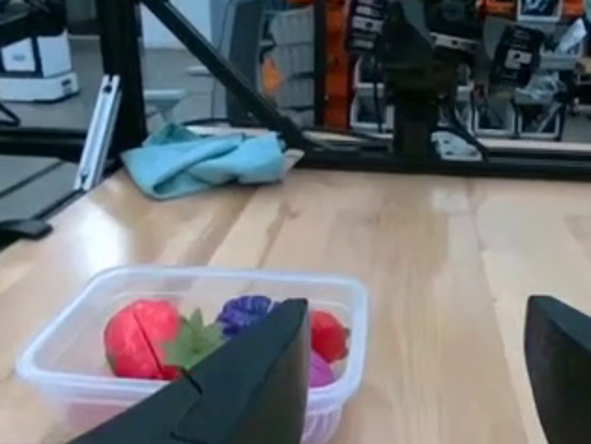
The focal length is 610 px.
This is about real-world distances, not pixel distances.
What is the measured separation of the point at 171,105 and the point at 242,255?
5.706 ft

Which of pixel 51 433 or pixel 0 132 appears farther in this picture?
pixel 0 132

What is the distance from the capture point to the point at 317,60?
112.39 inches

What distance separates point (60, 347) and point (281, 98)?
2.772 metres

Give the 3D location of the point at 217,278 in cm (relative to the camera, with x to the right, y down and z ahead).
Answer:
(-4.8, 3.5, 38.9)

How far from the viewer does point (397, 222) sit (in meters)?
0.599

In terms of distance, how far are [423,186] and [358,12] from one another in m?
0.229

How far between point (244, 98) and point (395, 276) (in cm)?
34.6

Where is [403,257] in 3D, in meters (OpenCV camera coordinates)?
(0.096, 0.031, 0.527)

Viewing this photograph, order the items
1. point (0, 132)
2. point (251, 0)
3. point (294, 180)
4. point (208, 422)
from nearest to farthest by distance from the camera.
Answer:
point (208, 422) < point (294, 180) < point (0, 132) < point (251, 0)

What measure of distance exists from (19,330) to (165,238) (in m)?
0.165

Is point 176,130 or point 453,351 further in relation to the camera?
point 176,130

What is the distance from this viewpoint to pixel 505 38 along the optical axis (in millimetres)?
543

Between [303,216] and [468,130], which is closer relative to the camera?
[303,216]

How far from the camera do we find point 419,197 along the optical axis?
2.182 ft

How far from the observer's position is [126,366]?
33.4 centimetres

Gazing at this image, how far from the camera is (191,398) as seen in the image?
0.069 metres

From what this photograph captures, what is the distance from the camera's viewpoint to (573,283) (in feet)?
1.551

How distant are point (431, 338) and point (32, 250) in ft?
1.178

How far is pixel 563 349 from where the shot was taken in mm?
84

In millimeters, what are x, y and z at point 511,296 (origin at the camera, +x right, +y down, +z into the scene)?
(169, 58, 457)

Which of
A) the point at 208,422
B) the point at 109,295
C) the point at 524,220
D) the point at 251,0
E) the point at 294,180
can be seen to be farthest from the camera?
the point at 251,0

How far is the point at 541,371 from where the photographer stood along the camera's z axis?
9.2 centimetres
